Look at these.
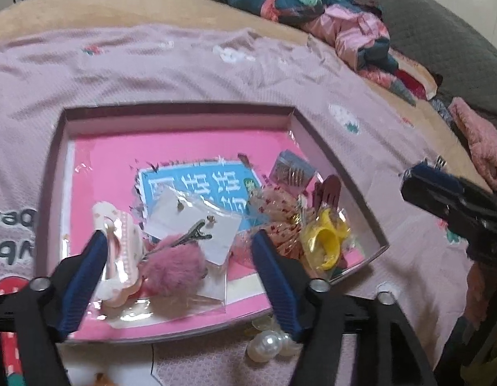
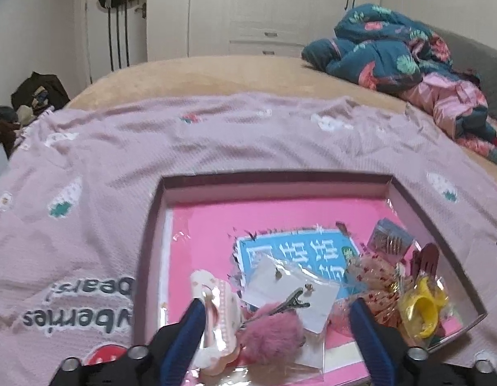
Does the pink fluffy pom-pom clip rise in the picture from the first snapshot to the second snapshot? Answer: no
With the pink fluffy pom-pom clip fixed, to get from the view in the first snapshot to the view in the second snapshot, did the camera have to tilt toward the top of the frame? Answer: yes
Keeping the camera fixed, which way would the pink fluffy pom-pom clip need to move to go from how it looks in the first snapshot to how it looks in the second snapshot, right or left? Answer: right
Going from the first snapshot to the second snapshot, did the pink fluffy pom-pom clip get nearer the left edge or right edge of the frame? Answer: right edge
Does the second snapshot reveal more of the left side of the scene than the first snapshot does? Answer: yes
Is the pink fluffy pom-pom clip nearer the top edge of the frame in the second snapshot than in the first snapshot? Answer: no
